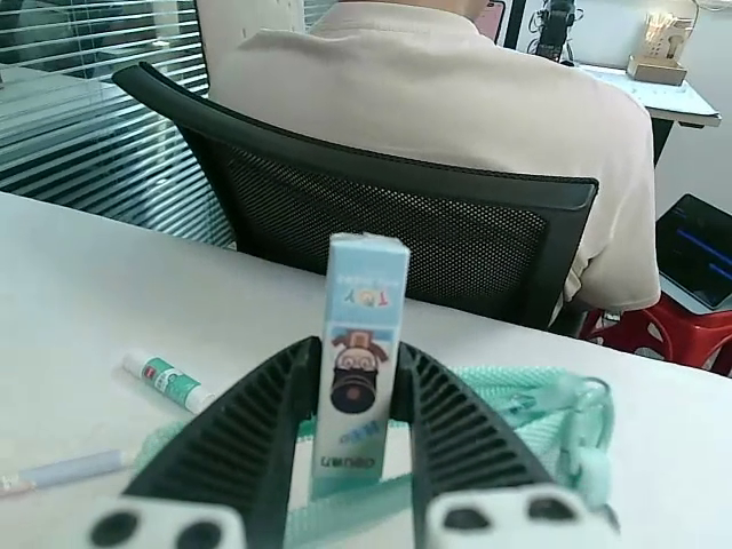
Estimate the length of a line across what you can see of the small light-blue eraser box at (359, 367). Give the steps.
Real span ≈ 1.8 cm
Edges: (322, 364), (395, 370)
Span in the image = √((395 - 322)² + (370 - 364)²) = 73 px
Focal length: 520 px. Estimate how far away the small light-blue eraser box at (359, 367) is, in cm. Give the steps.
Distance from the camera = focal length · real span / span in the image = 520 · 1.8 / 73 = 12.8 cm
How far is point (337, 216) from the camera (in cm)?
46.7
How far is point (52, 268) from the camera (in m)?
0.50
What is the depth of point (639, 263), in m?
0.49
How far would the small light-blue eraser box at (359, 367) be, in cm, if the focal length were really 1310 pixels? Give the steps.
Distance from the camera = focal length · real span / span in the image = 1310 · 1.8 / 73 = 32.3 cm
